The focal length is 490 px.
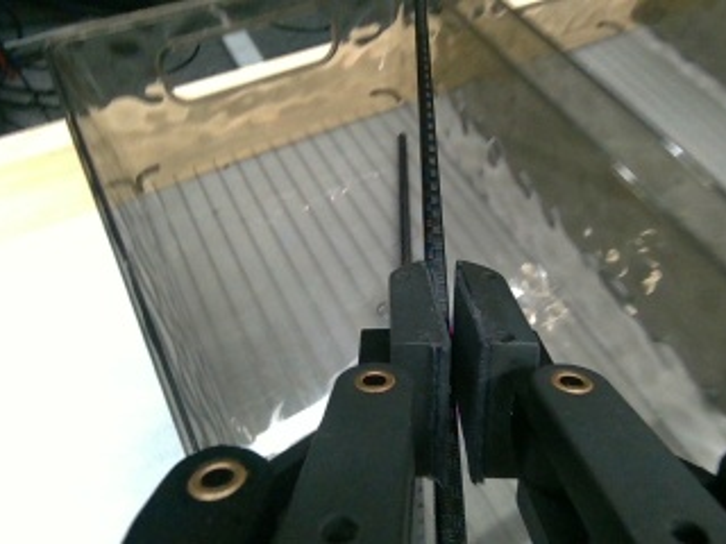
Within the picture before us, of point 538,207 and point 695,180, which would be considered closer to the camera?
point 695,180

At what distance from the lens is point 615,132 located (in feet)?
0.597

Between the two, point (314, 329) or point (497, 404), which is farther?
point (314, 329)

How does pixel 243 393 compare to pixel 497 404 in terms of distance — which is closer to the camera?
pixel 497 404

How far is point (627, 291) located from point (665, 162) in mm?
49

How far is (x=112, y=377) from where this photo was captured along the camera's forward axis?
204 mm

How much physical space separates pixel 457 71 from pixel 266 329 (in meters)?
0.150

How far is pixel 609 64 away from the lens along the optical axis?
304 millimetres

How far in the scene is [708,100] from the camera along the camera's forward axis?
28.6 centimetres

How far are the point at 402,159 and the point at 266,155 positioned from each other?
71 millimetres

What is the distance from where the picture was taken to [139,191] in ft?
0.819

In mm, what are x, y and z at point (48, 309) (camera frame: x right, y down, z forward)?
(-134, 16, 220)

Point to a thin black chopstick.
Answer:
[427,159]

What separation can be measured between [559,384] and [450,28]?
8.12 inches

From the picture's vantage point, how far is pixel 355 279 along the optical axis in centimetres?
22.3

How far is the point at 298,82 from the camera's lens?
261 millimetres

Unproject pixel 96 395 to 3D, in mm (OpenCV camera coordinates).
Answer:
(-104, 49, 200)

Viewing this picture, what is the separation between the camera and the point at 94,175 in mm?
159
